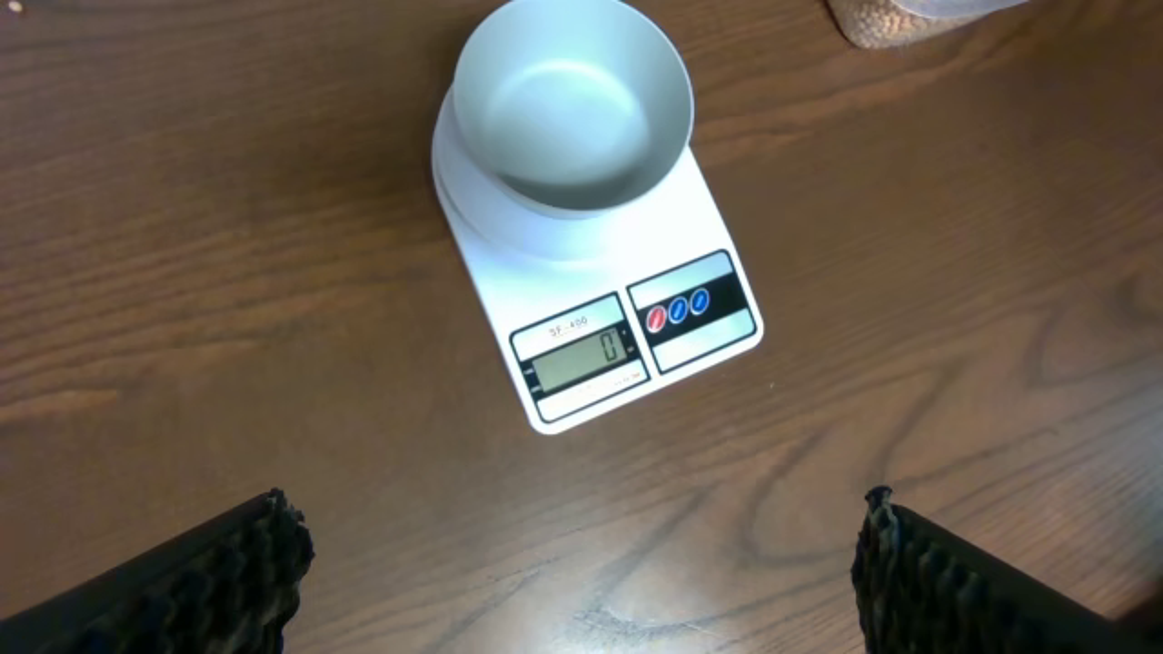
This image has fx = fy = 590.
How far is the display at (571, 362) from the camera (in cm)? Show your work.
Physical span: about 5.0 cm
Opposite edges: (539, 376), (619, 342)
Apparent span = sqrt((619 - 539)^2 + (376 - 342)^2) = 87 px
Depth = focal length * physical span / apparent span = 590 * 5.0 / 87 = 33.9 cm
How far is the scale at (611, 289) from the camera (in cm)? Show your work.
Physical span: about 15.1 cm
Opposite edges: (472, 277), (705, 184)
Apparent span = sqrt((705 - 472)^2 + (277 - 184)^2) = 251 px
Depth = focal length * physical span / apparent span = 590 * 15.1 / 251 = 35.5 cm
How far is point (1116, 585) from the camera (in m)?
0.385
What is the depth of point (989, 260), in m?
0.408
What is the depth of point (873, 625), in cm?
9.5
